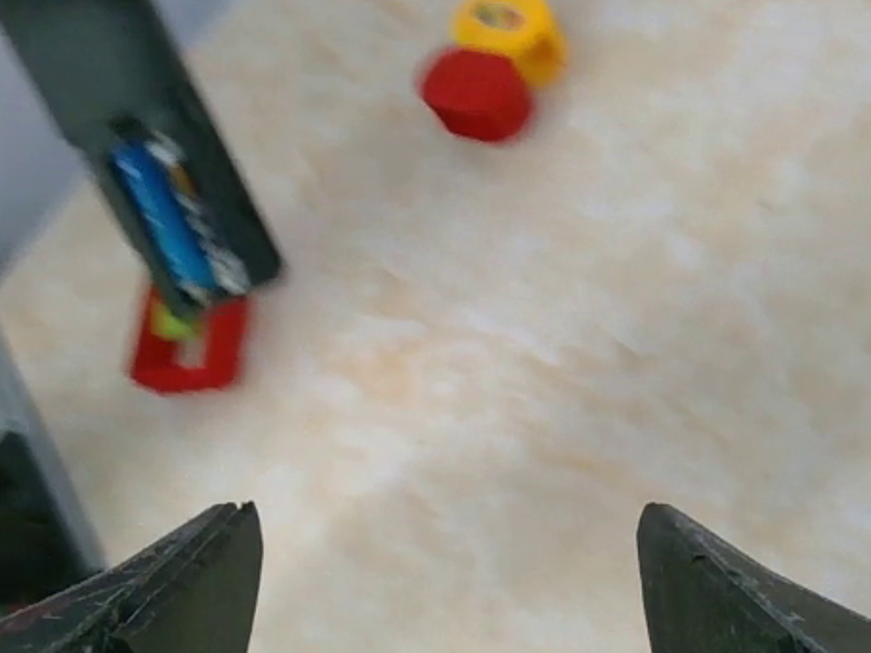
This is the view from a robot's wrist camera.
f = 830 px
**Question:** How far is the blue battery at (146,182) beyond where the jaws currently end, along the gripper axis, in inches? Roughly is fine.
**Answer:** roughly 4 inches

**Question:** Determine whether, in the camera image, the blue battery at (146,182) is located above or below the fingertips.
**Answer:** above

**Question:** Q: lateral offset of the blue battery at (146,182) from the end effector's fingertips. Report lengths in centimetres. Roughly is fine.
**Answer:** 8 centimetres left

